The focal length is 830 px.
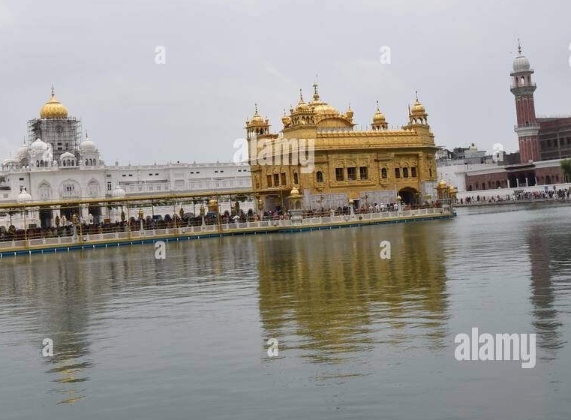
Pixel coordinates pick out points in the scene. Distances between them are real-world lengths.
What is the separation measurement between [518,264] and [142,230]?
35688 millimetres

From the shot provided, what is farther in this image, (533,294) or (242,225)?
(242,225)

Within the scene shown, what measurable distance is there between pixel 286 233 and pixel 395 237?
15705 mm

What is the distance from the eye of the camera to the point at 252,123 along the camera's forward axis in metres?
74.9

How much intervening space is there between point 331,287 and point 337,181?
51.4 meters

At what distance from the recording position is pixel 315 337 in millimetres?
12672

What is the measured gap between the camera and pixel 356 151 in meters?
71.4

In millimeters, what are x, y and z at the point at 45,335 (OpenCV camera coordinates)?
(-4228, 2211, 14591)

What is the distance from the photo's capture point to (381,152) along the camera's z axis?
238 ft

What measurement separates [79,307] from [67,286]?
19.6ft

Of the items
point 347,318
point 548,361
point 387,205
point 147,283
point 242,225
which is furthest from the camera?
point 387,205

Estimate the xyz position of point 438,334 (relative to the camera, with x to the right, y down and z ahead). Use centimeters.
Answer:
(226, 183, 1230)

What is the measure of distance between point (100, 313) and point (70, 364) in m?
5.57

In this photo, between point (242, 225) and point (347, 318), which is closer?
point (347, 318)

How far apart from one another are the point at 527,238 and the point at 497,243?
1.86m

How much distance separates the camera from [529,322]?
12.9 meters

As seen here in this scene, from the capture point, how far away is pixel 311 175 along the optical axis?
6974 centimetres

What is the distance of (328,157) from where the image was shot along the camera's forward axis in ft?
230

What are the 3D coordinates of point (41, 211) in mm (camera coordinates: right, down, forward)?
(-22759, 102, 77029)

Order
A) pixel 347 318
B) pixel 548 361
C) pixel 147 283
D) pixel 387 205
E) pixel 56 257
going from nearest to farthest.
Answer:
pixel 548 361 < pixel 347 318 < pixel 147 283 < pixel 56 257 < pixel 387 205

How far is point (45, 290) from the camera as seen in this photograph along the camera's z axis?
912 inches

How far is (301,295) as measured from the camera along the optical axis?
59.8 feet

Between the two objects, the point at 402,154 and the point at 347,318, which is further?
the point at 402,154
